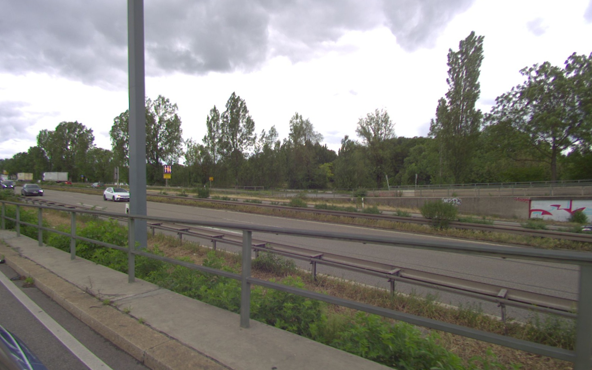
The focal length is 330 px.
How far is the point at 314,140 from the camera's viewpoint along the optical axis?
5727 cm

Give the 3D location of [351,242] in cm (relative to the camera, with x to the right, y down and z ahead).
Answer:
(255, 256, 1541)

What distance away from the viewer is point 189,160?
253ft

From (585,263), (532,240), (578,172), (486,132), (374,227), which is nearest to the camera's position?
(585,263)

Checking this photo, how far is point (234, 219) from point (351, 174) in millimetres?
33434

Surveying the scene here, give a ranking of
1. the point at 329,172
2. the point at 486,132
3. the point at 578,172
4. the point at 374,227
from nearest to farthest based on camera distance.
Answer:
1. the point at 374,227
2. the point at 486,132
3. the point at 578,172
4. the point at 329,172

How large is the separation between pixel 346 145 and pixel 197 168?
3697cm

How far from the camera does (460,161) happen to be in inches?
1696

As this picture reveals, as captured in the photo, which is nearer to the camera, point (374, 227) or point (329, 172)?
point (374, 227)

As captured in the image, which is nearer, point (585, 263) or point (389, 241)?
point (585, 263)

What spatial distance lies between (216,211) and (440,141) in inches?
1275

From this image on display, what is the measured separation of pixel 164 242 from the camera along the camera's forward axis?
40.7 ft

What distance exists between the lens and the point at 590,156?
40172 mm

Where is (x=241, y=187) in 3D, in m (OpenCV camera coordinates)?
(-12.38, 0.66, 74.68)

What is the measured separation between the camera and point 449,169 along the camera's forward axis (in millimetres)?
43668

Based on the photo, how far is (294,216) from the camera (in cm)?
2339

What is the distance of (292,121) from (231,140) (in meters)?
12.2

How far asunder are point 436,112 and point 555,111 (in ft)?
61.7

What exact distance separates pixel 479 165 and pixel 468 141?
3.22 m

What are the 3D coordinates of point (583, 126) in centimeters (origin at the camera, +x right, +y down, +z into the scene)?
(2972, -587, 3559)

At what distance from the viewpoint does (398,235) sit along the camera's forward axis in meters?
17.6

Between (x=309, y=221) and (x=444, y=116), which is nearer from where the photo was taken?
(x=309, y=221)

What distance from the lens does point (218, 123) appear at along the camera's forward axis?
71741mm
